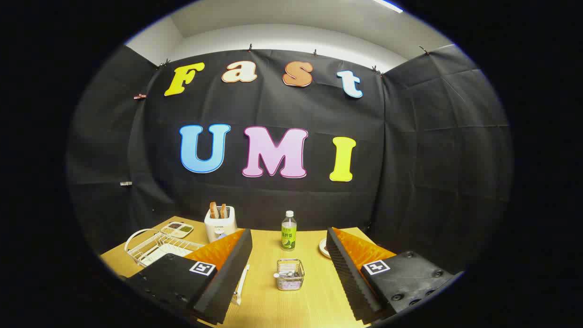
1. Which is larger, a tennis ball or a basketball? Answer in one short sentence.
A basketball is larger than a tennis ball.
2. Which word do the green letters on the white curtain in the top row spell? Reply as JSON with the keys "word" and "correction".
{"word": "Fast", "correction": "The curtain is black, not white, and the letters are in several colours."}
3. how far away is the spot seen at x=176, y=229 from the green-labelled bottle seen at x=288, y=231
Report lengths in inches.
21.2 in
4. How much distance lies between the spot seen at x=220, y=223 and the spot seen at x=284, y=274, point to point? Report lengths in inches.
11.8 in
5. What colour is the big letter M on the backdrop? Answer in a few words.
Pink
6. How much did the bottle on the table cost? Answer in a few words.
Can't tell from the photo
